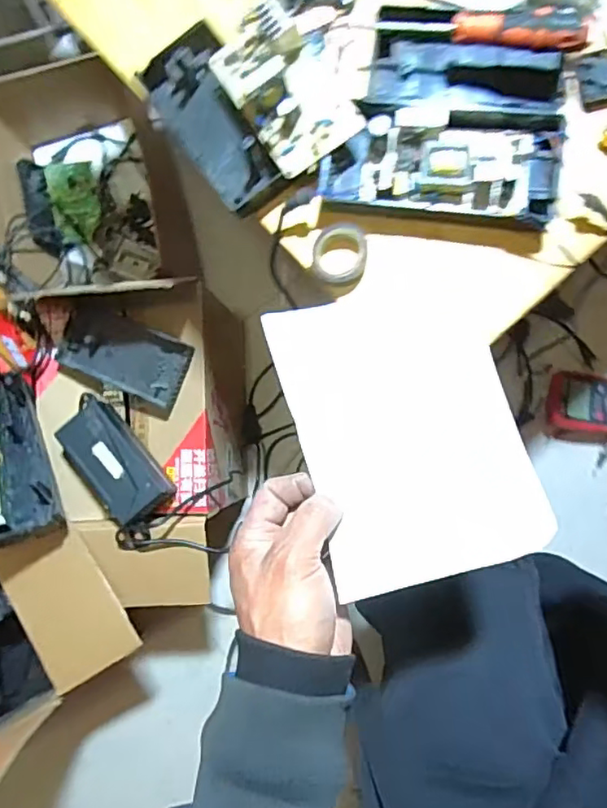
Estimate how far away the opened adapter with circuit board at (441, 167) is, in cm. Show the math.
Edges: (321, 161), (558, 188)
True size ≈ 18.8 cm
Size in the image = √((558 - 321)² + (188 - 161)²) = 239 px
Focal length ≈ 580 px
Depth = focal length · true size / size in the image = 580 · 18.8 / 239 = 45.6 cm
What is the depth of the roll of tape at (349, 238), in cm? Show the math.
Edges: (339, 224), (339, 286)
True size ≈ 5.0 cm
Size in the image = 286 - 224 = 62 px
Depth = focal length · true size / size in the image = 580 · 5.0 / 62 = 46.8 cm
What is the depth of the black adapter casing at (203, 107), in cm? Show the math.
Edges: (171, 43), (251, 213)
True size ≈ 15.7 cm
Size in the image = √((251 - 171)² + (213 - 43)²) = 188 px
Depth = focal length · true size / size in the image = 580 · 15.7 / 188 = 48.4 cm
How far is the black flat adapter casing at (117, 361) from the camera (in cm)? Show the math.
Edges: (64, 329), (183, 381)
True size ≈ 17.4 cm
Size in the image = √((183 - 64)² + (381 - 329)²) = 130 px
Depth = focal length · true size / size in the image = 580 · 17.4 / 130 = 77.6 cm
